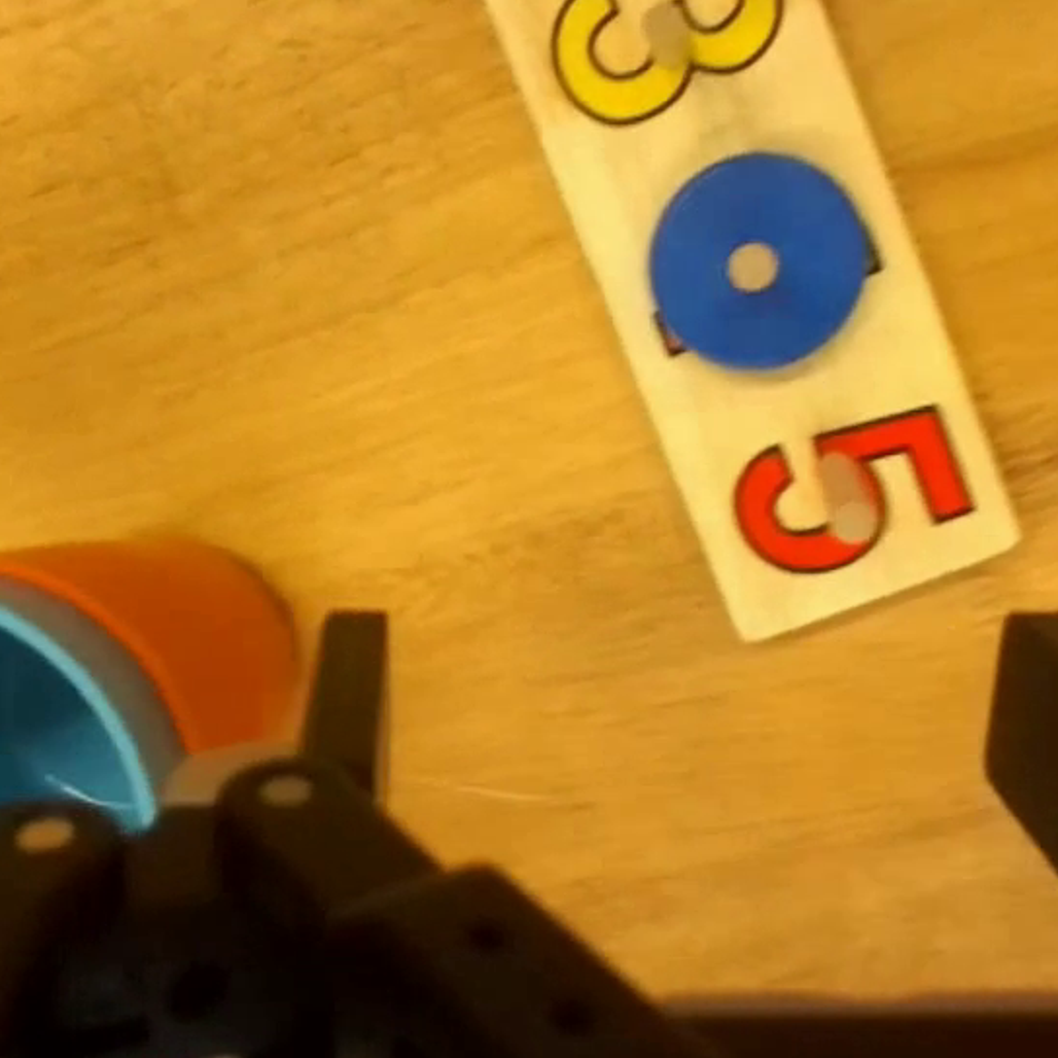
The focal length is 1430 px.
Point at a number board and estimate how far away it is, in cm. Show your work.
Pixel: (634, 176)
Edge pixels: (580, 239), (869, 123)
Size in the image = sqrt((869 - 580)^2 + (239 - 123)^2) = 311 px
Actual size ≈ 5.5 cm
Distance = focal length * actual size / size in the image = 1430 * 5.5 / 311 = 25.3 cm
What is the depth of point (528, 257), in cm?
27.8
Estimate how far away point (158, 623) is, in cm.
23.8
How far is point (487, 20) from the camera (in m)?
0.272
